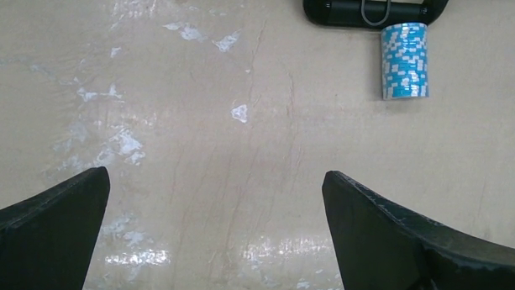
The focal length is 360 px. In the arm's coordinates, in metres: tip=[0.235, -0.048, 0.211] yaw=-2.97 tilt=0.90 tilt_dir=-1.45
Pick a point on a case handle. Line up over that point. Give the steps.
Case handle: at (338, 15)
Where the gripper would land: (210, 154)
Error right in the image ≈ 0.121 m
Error up in the image ≈ 0.133 m
Image right, in the arm's axes = (cos(yaw), sin(yaw)) = (cos(-2.97), sin(-2.97)) = (-0.985, -0.171)
Image up, in the arm's axes = (-sin(yaw), cos(yaw)) = (0.171, -0.985)
Move = error right × image right + error up × image up = 0.121 × (-0.985, -0.171) + 0.133 × (0.171, -0.985) = (-0.096, -0.152) m
Target = tip + move = (0.235, -0.048) + (-0.096, -0.152) = (0.139, -0.200) m
Distance to move = √((-0.096)² + (-0.152)²) = 0.180 m
Already lined up (within 0.02 m)? 0.180 ≥ 0.02, so no
